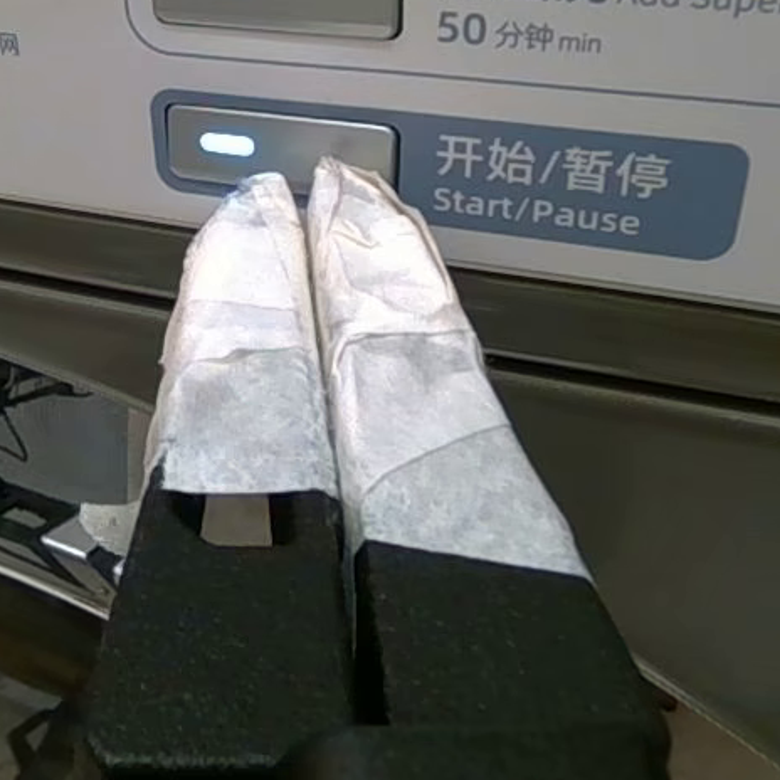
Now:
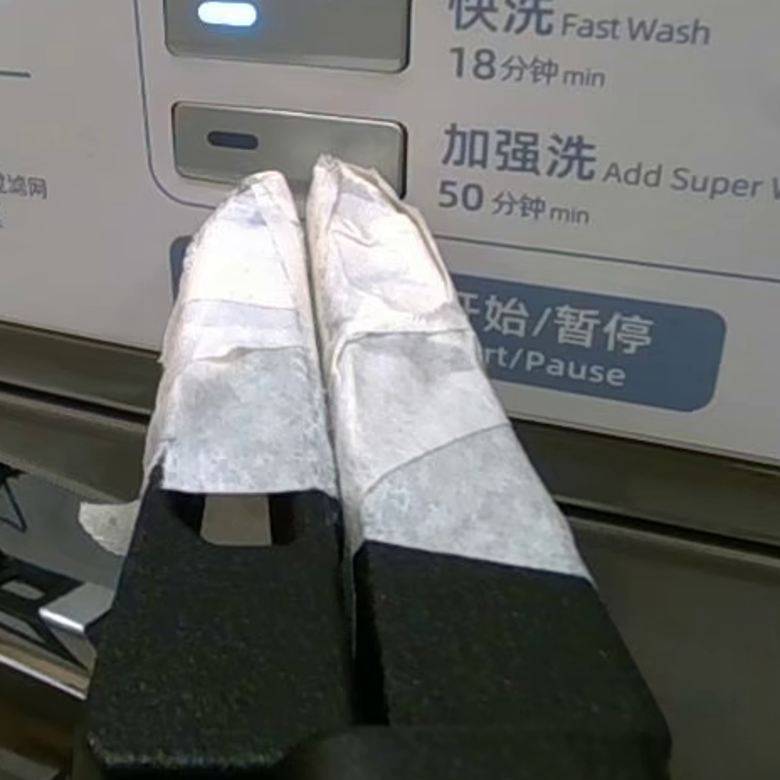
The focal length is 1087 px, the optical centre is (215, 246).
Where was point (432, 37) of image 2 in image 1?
out of view
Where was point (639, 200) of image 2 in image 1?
[656, 23]
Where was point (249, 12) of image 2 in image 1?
out of view
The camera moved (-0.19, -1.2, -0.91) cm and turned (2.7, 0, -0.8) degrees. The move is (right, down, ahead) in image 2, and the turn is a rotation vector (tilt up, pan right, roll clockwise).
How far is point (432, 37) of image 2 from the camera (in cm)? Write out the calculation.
In image 1: out of view, so can't triangulate
Depth ~ 12.1 cm
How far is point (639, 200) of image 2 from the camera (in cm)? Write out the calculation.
In image 1: (656, 23)
Lens distortion: small
Without the rotation = (656, 23) rotated by (-2.7, 0, 0.8) degrees = (655, 82)
Disparity in y = 82 - 200 = -118 px
Pixels from centre = 82 - 246 = -164 px
Depth = (focal length * move down - pixels from centre * move ahead) / disparity = (1087 * (-1.2) - (-164) * (-0.91)) / (-118) = (-1304.4 - 149.24) / (-118) = -1453.64 / (-118) = 12.3 cm
